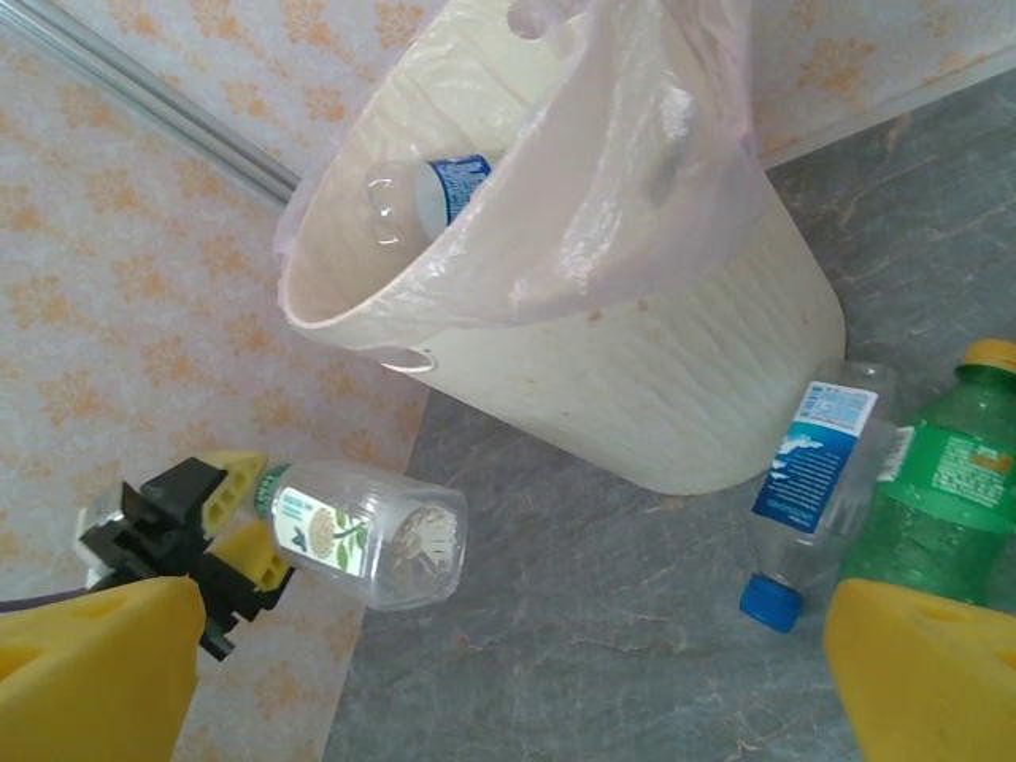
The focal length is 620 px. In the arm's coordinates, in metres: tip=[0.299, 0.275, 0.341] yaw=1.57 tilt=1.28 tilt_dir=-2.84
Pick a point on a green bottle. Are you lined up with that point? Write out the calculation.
Green bottle: at (945, 492)
Where the gripper would land if lowered straight down: below the image
Error right in the image: about 0.028 m
Error up in the image: about 0.113 m
Image right, in the arm's axes = (cos(yaw), sin(yaw)) = (cos(1.57), sin(1.57)) = (0.001, 1.000)
Image up, in the arm's axes = (-sin(yaw), cos(yaw)) = (-1.000, 0.001)
Move = error right * image right + error up * image up = 0.028 * (0.001, 1.000) + 0.113 * (-1.000, 0.001) = (-0.113, 0.028) m
Goal = tip + move = (0.299, 0.275) + (-0.113, 0.028) = (0.186, 0.303) m
Distance to move = sqrt((-0.113)^2 + 0.028^2) = 0.116 m
Lined up (within 0.02 m)? 0.116 >= 0.02, so no
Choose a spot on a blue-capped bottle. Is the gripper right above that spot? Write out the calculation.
Blue-capped bottle: at (810, 492)
Where the gripper would land if lowered straight down: below the image
Error right in the image: about -0.032 m
Error up in the image: about 0.138 m
Image right, in the arm's axes = (cos(yaw), sin(yaw)) = (cos(1.57), sin(1.57)) = (0.001, 1.000)
Image up, in the arm's axes = (-sin(yaw), cos(yaw)) = (-1.000, 0.001)
Move = error right * image right + error up * image up = -0.032 * (0.001, 1.000) + 0.138 * (-1.000, 0.001) = (-0.138, -0.032) m
Goal = tip + move = (0.299, 0.275) + (-0.138, -0.032) = (0.161, 0.243) m
Distance to move = sqrt((-0.138)^2 + (-0.032)^2) = 0.142 m
Lined up (within 0.02 m)? 0.142 >= 0.02, so no
